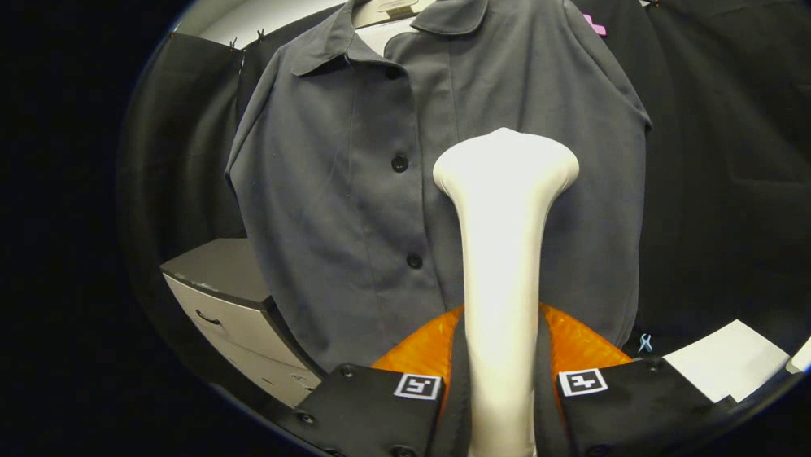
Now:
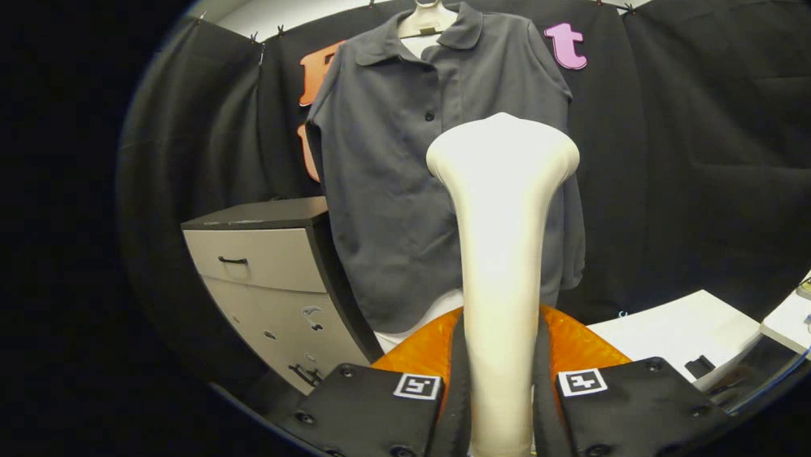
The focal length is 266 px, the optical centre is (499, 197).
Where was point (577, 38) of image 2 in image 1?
[601, 32]
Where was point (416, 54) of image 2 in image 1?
[377, 50]
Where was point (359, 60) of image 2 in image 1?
[295, 67]
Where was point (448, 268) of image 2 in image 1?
hidden
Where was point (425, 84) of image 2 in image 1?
[391, 101]
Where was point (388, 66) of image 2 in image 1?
[332, 73]
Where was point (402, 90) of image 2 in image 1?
[353, 114]
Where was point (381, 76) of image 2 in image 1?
[322, 91]
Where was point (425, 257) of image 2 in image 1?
hidden
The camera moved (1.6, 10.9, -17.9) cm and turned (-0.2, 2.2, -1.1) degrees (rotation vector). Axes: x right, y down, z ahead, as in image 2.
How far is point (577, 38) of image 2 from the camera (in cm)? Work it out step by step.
Match in image 1: (601, 32)
Lens distortion: too large to triangulate
Depth ≈ 99.3 cm
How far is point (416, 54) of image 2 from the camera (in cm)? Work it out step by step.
Match in image 1: (377, 50)
Lens distortion: too large to triangulate
Depth ≈ 37.9 cm
